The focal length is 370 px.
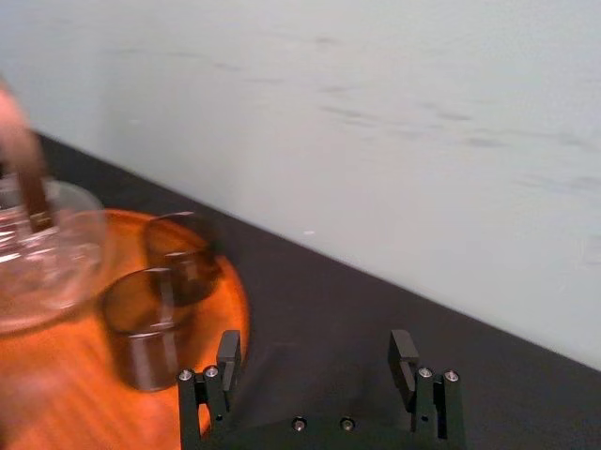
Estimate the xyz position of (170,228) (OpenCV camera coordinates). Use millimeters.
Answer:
(-126, -2, 352)

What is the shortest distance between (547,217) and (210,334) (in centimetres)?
31.4

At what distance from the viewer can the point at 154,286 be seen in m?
0.32

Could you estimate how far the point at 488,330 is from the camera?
1.235 ft

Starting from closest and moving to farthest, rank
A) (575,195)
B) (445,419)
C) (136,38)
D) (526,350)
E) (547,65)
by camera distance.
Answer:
1. (445,419)
2. (547,65)
3. (575,195)
4. (526,350)
5. (136,38)

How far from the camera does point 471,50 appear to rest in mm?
305

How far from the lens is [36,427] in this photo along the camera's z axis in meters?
0.23

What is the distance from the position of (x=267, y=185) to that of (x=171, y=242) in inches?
6.13

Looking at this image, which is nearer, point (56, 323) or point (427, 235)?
point (56, 323)

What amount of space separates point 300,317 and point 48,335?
0.687 ft

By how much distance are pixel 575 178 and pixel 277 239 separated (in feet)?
1.02

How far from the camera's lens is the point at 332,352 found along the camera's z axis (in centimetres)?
32.2

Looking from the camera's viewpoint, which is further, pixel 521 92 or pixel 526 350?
pixel 526 350

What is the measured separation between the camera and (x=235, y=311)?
0.34m

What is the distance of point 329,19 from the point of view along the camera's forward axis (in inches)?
13.74

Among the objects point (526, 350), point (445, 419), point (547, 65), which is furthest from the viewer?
point (526, 350)

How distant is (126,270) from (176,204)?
0.519 ft

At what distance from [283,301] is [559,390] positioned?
0.26 metres

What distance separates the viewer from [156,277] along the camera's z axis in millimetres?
319

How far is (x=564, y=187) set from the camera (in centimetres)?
31.3

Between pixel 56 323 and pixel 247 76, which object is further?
pixel 247 76

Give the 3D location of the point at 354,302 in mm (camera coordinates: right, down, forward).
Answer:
(54, 74, 383)

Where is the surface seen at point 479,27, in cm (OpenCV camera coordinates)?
(14.3, -16.5, 29.6)
